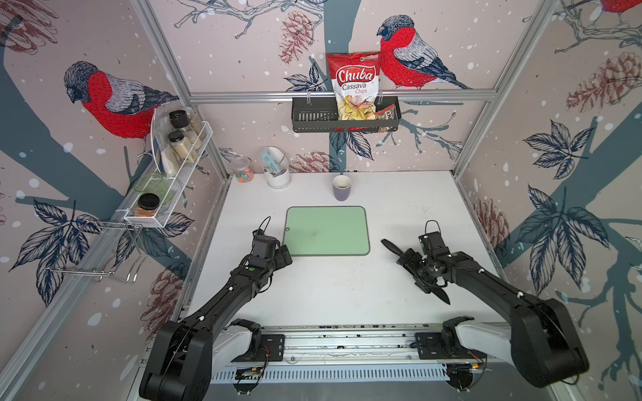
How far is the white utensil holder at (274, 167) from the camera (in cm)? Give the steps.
Actual span ≈ 19.7 cm
Opposite edges: (272, 146), (277, 188)
Span in the image = √((277 - 272)² + (188 - 146)²) = 42 px
Focal length ≈ 240 px
Distance from the camera = focal length × actual span / span in the image = 240 × 19.7 / 42 = 112.6 cm
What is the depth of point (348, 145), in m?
1.178
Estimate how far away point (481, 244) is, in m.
0.979
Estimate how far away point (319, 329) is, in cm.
80.7
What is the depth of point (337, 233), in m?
0.995
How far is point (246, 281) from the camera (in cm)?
59.4
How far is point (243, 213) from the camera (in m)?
1.090
